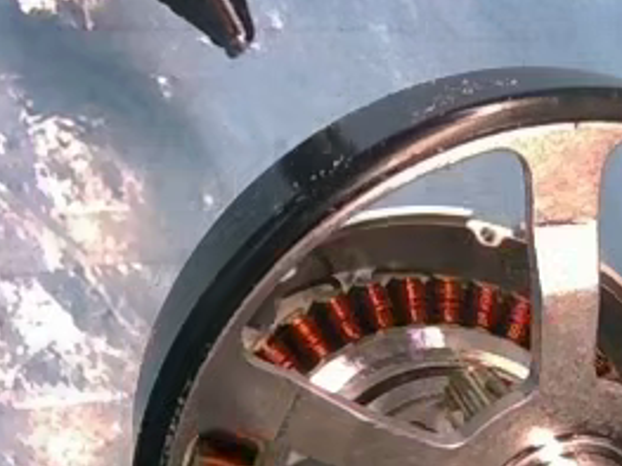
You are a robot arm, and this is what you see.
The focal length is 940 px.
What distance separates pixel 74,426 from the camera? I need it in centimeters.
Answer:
15.8 centimeters
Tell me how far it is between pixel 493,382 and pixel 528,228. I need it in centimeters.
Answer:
2.7 centimeters
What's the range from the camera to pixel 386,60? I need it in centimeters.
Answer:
20.5 centimeters
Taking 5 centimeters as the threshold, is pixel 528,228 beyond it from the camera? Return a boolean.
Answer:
true
